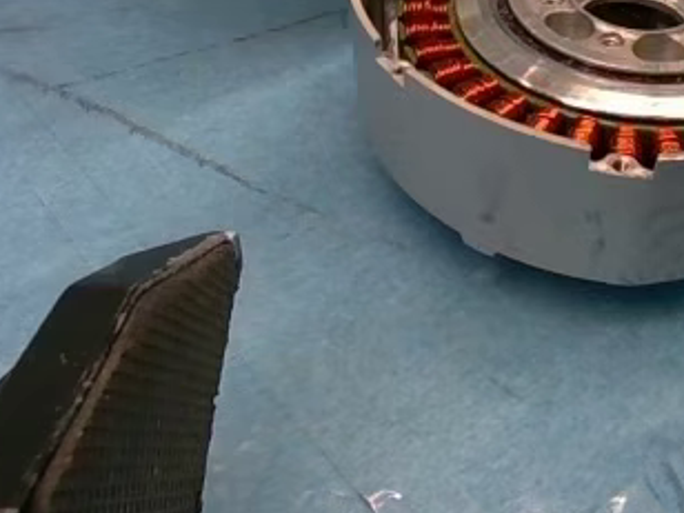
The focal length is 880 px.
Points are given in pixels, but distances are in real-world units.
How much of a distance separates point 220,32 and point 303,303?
76 millimetres

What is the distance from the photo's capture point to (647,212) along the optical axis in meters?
0.112

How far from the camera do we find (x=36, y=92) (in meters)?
0.172

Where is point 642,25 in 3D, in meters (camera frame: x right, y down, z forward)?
(0.053, -0.041, 0.146)

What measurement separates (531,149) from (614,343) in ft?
0.112

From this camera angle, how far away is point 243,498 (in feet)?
0.374

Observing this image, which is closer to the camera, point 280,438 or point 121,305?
point 121,305

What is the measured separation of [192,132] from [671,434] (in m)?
0.098

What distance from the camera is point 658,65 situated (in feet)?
0.418

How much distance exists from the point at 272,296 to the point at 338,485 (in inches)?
1.29

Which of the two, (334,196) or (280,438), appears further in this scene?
(334,196)

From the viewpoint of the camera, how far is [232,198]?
15.0cm

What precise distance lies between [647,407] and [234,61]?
106mm

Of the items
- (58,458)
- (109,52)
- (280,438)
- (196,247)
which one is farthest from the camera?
(109,52)

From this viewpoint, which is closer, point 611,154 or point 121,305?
point 121,305

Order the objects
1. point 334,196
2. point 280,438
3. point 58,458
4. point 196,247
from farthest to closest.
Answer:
point 334,196, point 280,438, point 196,247, point 58,458

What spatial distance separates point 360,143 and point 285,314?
40 millimetres

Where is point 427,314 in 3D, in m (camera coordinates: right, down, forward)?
(0.013, 0.009, 0.131)

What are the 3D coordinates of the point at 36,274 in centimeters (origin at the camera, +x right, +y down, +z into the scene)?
(-4.6, 0.2, 14.1)

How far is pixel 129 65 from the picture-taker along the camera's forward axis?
0.579 ft

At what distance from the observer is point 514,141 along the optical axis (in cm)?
11.2

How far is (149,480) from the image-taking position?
8.1cm

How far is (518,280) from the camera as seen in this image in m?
0.134
